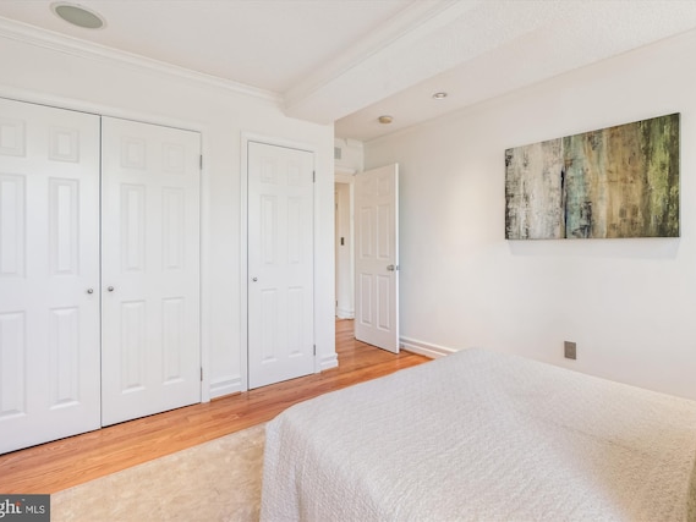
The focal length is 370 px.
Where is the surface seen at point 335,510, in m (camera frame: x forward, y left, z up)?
(0.93, 0.03, -0.63)

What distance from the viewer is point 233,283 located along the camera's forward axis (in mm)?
2870

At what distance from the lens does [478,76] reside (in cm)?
264

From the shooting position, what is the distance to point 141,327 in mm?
2509

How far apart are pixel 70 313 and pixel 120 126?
1.21 meters

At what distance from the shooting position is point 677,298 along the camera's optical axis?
220 centimetres

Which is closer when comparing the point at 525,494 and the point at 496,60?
the point at 525,494

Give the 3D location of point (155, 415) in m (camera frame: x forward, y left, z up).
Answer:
(2.56, 1.32, -1.06)

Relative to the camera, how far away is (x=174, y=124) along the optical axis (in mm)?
2581

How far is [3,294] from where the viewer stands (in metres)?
2.08

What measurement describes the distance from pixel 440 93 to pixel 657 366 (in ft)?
8.08

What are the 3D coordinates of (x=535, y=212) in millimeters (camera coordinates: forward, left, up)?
(2821, -1458, 381)

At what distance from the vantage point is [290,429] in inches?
47.3

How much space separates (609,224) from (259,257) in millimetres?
2539

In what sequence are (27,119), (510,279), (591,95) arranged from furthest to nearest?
1. (510,279)
2. (591,95)
3. (27,119)

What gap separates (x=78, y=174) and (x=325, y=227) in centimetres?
181

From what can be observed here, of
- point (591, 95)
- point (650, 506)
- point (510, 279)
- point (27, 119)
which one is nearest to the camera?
point (650, 506)

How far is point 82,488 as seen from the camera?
1766 millimetres

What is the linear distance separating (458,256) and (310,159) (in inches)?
64.3

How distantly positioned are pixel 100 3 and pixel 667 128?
3.22m

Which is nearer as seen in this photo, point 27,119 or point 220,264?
point 27,119

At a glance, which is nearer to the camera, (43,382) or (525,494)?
(525,494)

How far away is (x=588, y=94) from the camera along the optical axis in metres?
2.53
